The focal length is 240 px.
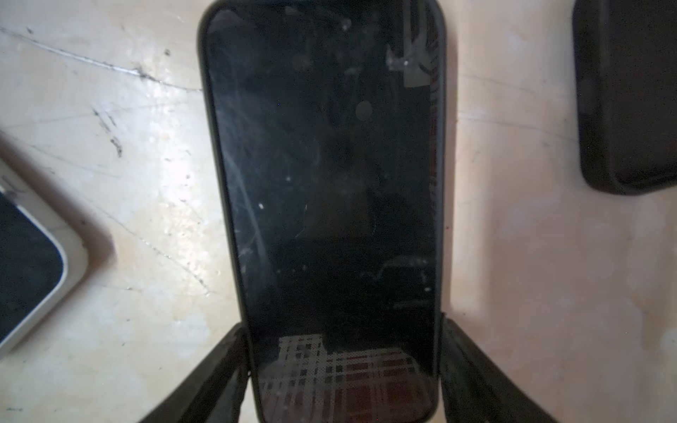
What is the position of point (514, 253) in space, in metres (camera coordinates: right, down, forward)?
(0.070, 0.018, 0.096)

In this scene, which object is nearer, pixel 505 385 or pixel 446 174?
pixel 505 385

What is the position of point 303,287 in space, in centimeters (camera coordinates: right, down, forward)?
(-1.4, 2.8, 8.7)

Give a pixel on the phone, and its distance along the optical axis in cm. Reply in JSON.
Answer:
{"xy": [326, 183], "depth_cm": 8.1}

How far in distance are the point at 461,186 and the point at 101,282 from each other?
144mm

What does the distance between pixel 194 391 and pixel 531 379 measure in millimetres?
135

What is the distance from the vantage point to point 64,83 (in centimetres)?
8.0

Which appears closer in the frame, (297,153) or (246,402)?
(297,153)

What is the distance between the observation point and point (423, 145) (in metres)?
0.081

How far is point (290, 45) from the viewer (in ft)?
0.243

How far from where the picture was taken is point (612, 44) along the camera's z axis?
0.265ft

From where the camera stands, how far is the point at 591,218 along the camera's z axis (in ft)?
0.309

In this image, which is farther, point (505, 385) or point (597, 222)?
point (597, 222)

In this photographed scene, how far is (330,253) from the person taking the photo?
0.085 m

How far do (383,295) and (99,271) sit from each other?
10.9 cm

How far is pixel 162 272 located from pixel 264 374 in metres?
0.055

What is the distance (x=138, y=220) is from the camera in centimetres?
8.8

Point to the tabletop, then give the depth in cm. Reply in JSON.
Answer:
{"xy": [146, 293], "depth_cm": 9.3}

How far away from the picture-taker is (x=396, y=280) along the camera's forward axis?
0.088 meters
